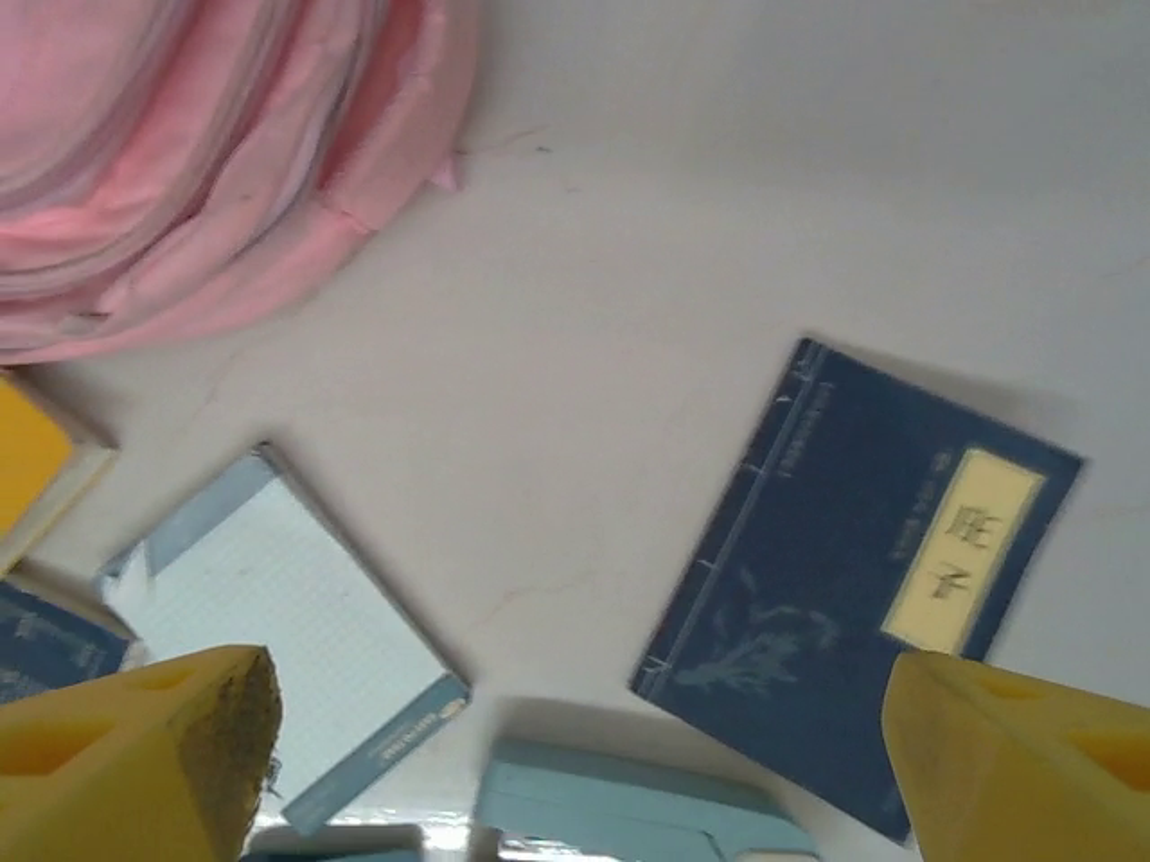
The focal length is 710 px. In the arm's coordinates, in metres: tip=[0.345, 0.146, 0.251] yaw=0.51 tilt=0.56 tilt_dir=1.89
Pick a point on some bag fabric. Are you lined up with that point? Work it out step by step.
Bag fabric: pixel (205, 153)
Spot straight below the gripper: (517, 543)
Offset right in the picture ≈ -0.122 m
Offset up in the picture ≈ 0.149 m
Picture right, in the arm's axes = (cos(yaw), sin(yaw)) = (cos(0.51), sin(0.51)) = (0.873, 0.488)
Picture up, in the arm's axes = (-sin(yaw), cos(yaw)) = (-0.488, 0.873)
Move = offset right · picture right + offset up · picture up = -0.122 · (0.873, 0.488) + 0.149 · (-0.488, 0.873) = (-0.179, 0.071) m
Goal = tip + move = (0.345, 0.146) + (-0.179, 0.071) = (0.166, 0.217) m
Length of the move = √((-0.179)² + 0.071²) = 0.193 m
Lined up (within 0.02 m)? 0.193 ≥ 0.02, so no
